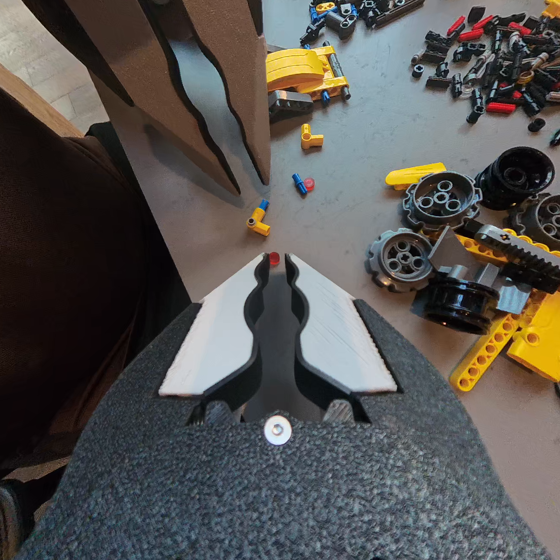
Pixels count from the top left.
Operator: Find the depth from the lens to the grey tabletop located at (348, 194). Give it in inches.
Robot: That's 6.5in.
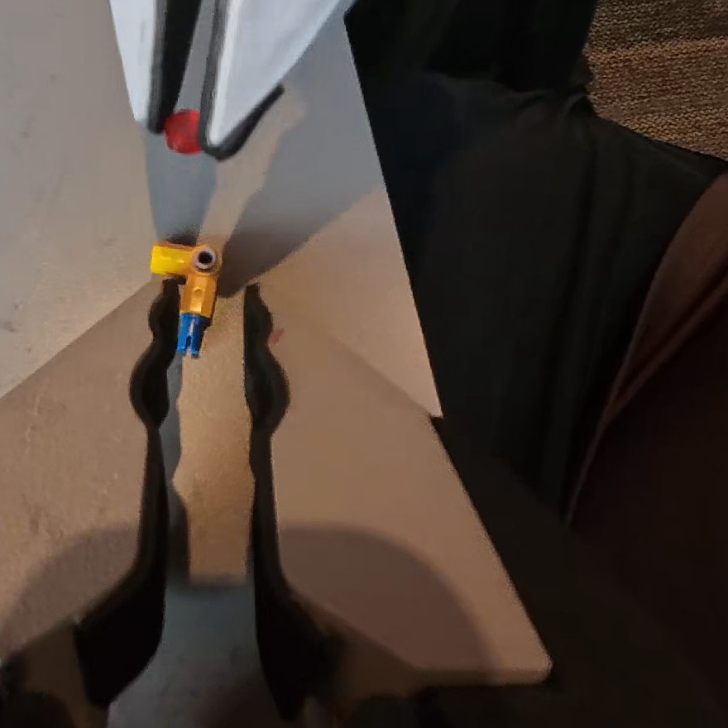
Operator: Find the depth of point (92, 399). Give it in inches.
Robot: That's 3.6in.
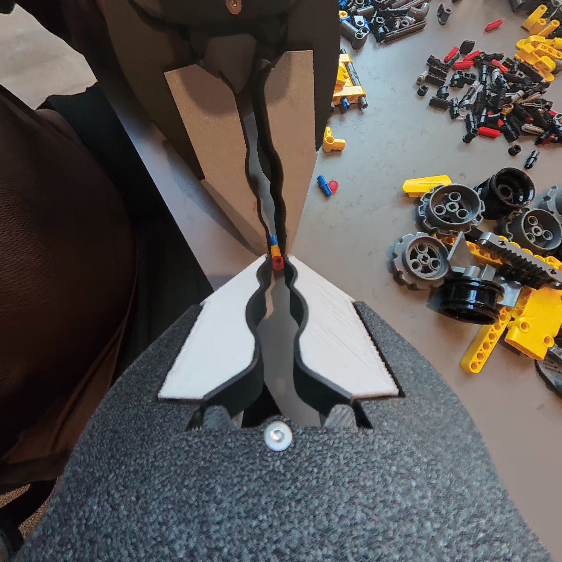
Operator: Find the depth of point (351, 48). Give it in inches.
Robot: That's 8.2in.
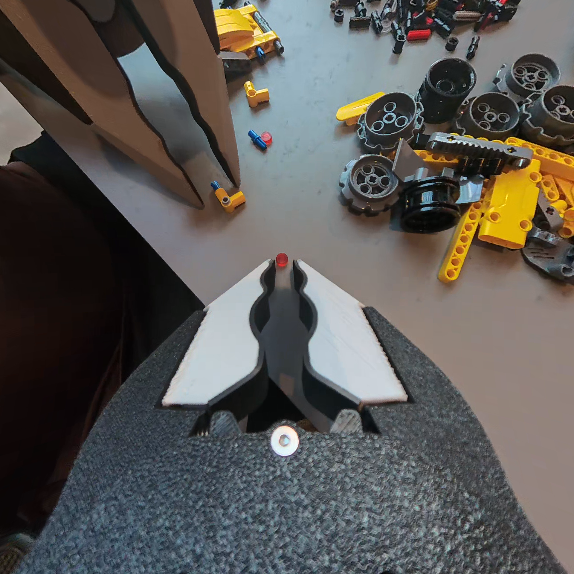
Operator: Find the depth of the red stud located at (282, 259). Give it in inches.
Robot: That's 6.1in.
